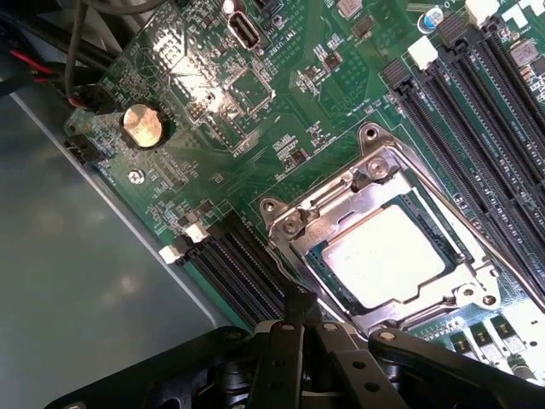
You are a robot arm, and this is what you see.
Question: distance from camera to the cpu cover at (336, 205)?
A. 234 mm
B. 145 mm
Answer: B.

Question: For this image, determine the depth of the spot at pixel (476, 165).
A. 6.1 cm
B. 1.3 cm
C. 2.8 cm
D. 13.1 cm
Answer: D.

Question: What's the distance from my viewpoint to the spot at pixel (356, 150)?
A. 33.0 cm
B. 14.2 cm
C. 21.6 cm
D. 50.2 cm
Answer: B.

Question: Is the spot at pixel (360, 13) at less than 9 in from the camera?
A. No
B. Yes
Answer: B.

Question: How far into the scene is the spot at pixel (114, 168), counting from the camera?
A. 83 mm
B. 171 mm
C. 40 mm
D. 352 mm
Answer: B.

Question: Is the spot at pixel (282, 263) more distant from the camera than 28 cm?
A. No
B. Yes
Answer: A.

